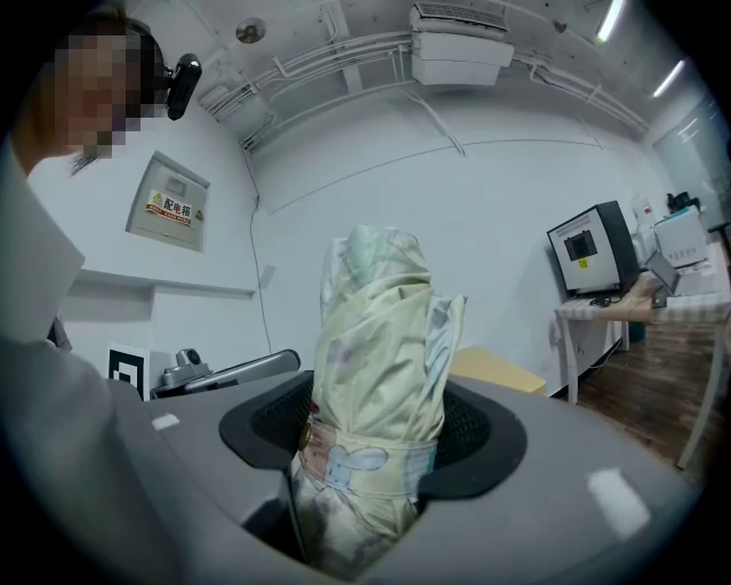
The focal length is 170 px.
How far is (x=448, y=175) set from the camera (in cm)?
104.9

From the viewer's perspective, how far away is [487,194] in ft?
3.244

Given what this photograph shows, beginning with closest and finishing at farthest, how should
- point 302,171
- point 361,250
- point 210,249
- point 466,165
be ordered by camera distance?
point 361,250 → point 210,249 → point 466,165 → point 302,171

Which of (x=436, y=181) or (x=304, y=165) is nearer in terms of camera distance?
(x=436, y=181)

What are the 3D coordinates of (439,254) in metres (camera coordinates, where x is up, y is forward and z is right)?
(0.222, 1.024, 0.449)

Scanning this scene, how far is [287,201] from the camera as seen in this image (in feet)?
4.127

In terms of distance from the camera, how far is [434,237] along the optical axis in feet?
3.404

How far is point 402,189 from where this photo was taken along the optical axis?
1102 mm

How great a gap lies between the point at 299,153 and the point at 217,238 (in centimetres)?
105.8

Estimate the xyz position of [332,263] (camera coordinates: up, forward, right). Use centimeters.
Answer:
(1.5, 9.7, -2.0)

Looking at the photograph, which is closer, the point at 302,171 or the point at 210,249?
the point at 210,249

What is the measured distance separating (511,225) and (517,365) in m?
0.940

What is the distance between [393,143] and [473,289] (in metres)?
1.278

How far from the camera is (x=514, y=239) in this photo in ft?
3.063

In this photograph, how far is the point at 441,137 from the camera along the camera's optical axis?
3.533ft

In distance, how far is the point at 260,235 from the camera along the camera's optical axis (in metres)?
1.189

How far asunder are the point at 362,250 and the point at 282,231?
140.7cm
